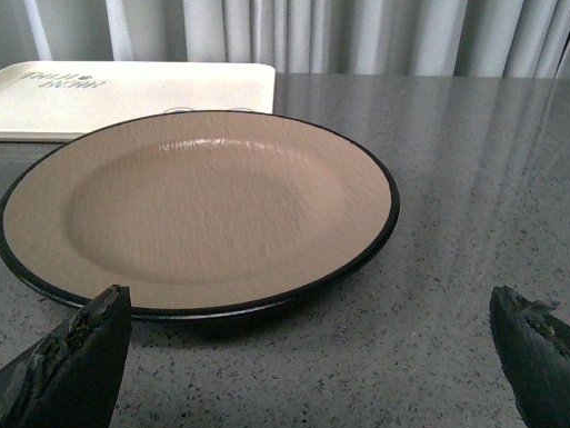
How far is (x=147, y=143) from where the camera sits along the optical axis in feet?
1.03

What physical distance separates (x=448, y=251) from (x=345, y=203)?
0.08 meters

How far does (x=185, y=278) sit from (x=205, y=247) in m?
0.03

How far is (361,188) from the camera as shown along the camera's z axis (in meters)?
0.26

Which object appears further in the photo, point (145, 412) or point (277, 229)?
point (277, 229)

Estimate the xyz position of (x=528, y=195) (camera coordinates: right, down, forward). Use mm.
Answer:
(191, -15, 354)

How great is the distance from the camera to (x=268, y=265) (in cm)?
24.1

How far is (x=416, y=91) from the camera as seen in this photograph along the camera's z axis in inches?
23.07

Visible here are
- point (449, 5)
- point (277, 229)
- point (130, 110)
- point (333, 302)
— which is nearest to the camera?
point (333, 302)

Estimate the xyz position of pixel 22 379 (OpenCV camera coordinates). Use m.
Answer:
(-0.041, 0.026, 0.068)

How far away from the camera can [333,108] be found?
1.705 ft

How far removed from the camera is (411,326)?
0.755ft

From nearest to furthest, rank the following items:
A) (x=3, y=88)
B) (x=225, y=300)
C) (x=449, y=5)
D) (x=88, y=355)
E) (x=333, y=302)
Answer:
(x=88, y=355) → (x=225, y=300) → (x=333, y=302) → (x=3, y=88) → (x=449, y=5)

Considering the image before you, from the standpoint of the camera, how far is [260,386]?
0.20m

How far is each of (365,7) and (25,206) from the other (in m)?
0.54

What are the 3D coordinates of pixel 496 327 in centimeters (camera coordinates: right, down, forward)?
(4.7, 2.5, 10.2)

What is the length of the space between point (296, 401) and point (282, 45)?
0.54 meters

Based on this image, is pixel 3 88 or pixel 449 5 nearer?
pixel 3 88

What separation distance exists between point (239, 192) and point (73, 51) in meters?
0.51

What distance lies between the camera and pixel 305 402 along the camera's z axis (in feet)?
0.62

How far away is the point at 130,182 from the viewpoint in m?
0.29

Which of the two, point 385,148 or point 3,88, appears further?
point 3,88

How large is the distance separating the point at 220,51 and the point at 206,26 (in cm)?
4.0
